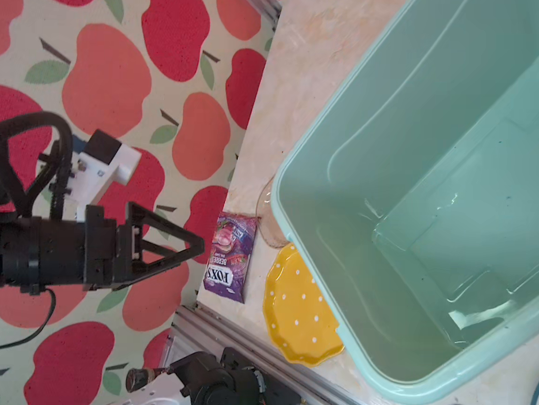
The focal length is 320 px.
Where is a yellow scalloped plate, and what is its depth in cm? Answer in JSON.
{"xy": [301, 322], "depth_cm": 51.2}
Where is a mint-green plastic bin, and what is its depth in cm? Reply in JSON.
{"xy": [530, 133], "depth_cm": 36.5}
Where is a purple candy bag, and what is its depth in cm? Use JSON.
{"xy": [235, 231], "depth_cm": 63.6}
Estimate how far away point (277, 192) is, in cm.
34.5
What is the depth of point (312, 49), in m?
0.661
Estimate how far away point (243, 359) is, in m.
0.578
